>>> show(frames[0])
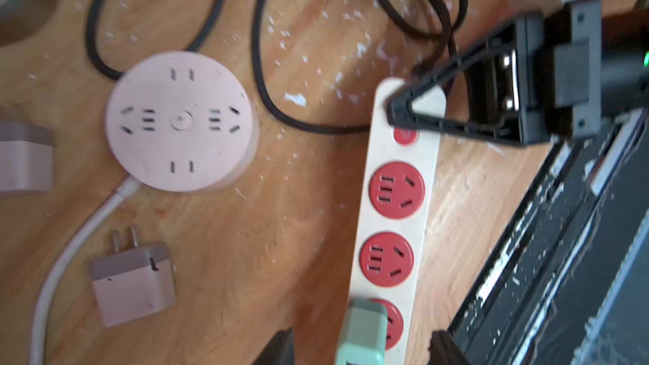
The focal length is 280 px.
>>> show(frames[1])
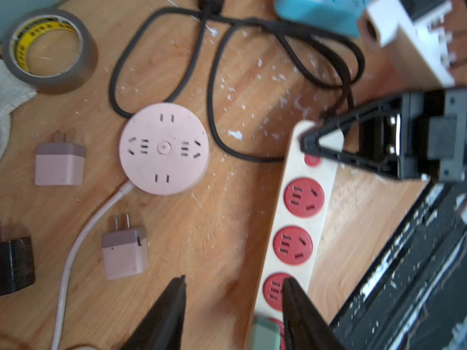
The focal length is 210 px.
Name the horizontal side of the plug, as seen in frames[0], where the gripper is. right
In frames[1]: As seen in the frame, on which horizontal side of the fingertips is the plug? left
